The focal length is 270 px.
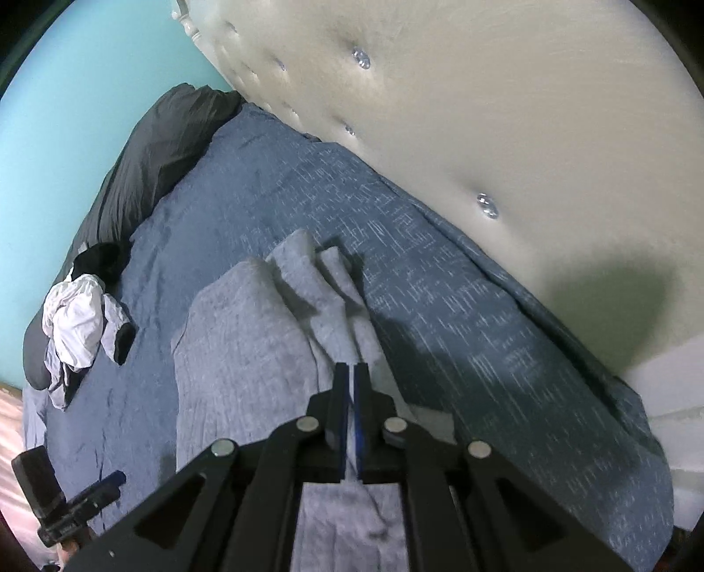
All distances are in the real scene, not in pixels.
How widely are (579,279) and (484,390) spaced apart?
0.268 ft

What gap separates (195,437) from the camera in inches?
7.08

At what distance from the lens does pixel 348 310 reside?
0.168 m

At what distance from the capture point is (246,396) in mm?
168

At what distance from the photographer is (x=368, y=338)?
0.149m

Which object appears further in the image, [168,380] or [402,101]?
[168,380]

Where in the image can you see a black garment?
(99, 260)

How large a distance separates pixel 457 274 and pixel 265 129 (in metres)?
0.509

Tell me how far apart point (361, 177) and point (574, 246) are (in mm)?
217

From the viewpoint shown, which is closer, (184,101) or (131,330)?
(131,330)

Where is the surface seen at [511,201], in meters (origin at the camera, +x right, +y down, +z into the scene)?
(0.086, -0.055, 0.119)

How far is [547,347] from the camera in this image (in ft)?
0.411

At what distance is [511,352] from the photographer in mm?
137

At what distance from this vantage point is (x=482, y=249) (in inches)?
7.09

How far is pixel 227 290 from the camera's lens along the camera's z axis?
0.213 meters

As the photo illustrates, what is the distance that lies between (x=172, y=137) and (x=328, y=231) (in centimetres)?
65.5

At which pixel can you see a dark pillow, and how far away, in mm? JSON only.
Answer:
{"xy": [150, 163], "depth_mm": 524}

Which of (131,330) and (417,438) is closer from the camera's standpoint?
(417,438)

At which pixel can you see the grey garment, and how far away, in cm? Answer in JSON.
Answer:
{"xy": [247, 335], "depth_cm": 18.6}

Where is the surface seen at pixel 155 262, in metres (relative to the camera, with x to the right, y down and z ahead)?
(-0.432, -0.094, 0.481)
